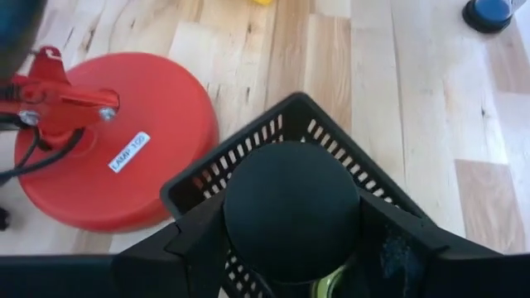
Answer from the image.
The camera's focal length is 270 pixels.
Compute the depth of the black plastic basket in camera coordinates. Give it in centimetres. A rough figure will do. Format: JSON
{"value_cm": 19}
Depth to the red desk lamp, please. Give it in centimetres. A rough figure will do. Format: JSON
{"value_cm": 20}
